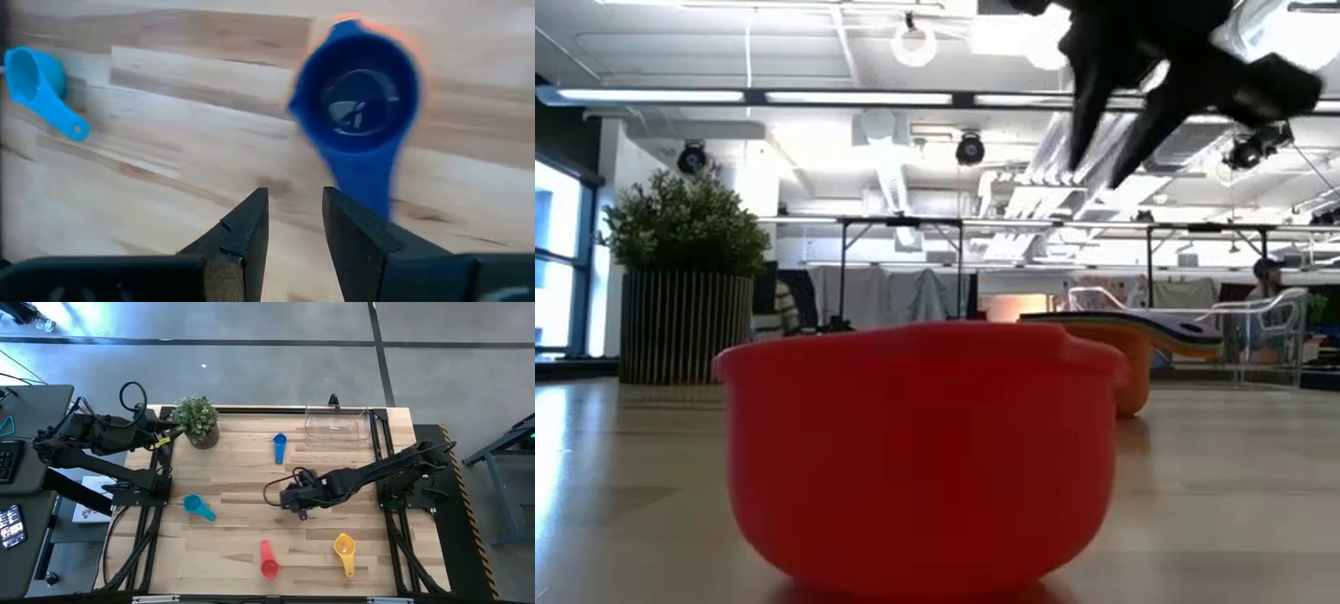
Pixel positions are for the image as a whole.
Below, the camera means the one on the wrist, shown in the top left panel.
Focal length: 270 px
**The dark blue measuring cup at (360, 92) width?**
roughly 0.076 metres

**What is the depth value of the dark blue measuring cup at (360, 92)?**
Roughly 0.207 metres from the viewpoint.

